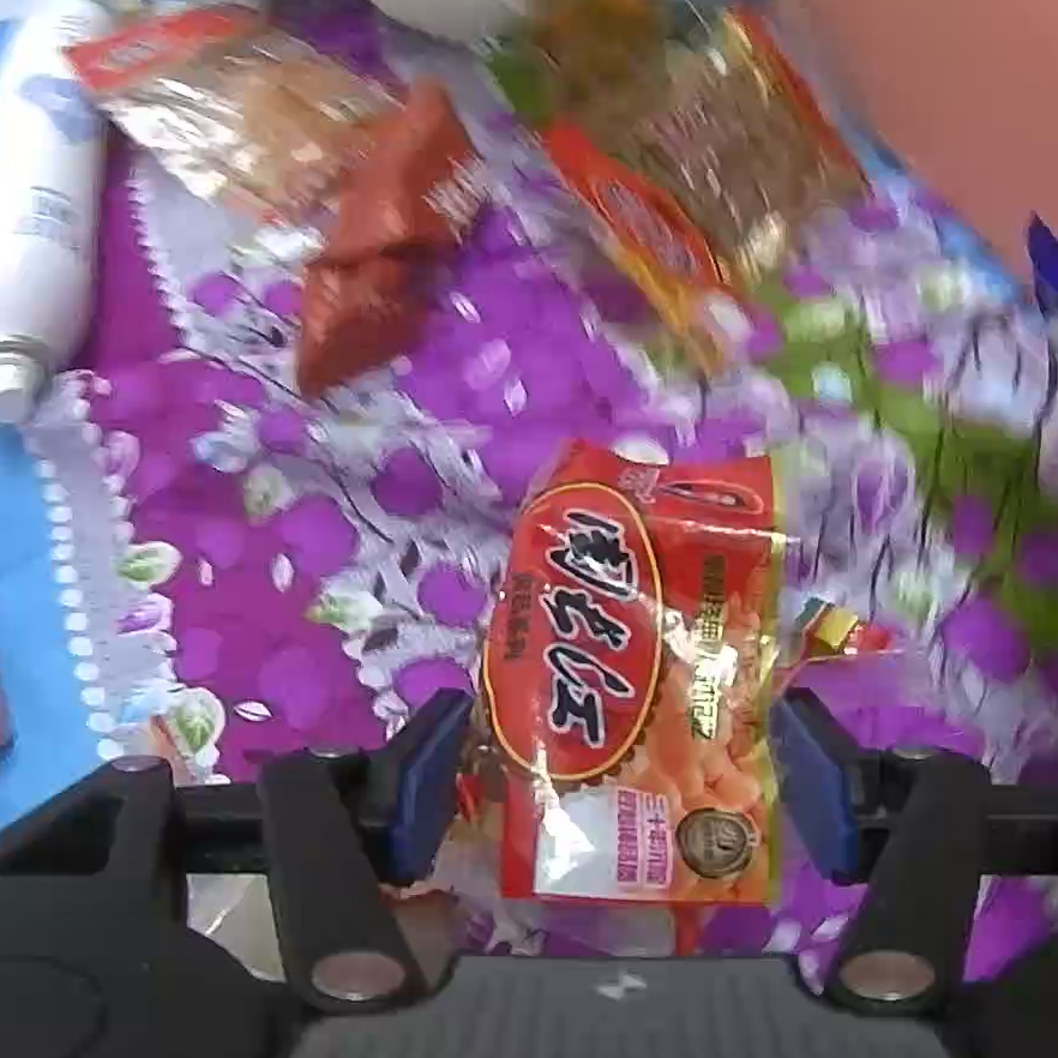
Query: Printing this photo line by line beginning at the top, would the red snack packet at (630,637) start printing later than the white bottle at (17,286)?
Result: Yes
Query: If the red snack packet at (630,637) slid into the white bottle at (17,286), which way would the white bottle at (17,286) get knocked from the camera's view, right or left?
Result: Left
Query: In 'the white bottle at (17,286) is ___ the camera than the red snack packet at (630,637)', which phrase, closer to or farther from, would make the sentence wrong?
Result: Closer to
Query: If the robot clears objects from right to left in the image, which does it pick first, the red snack packet at (630,637) or the white bottle at (17,286)?
Result: The red snack packet
Query: Making a collage where they overlap and the real depth order is kept, which of the white bottle at (17,286) or the red snack packet at (630,637) goes behind?
Result: The white bottle
Query: If you slide a sheet of paper down over the printed photo from its top edge, which of the red snack packet at (630,637) or the white bottle at (17,286) gets hidden first?
Result: The white bottle
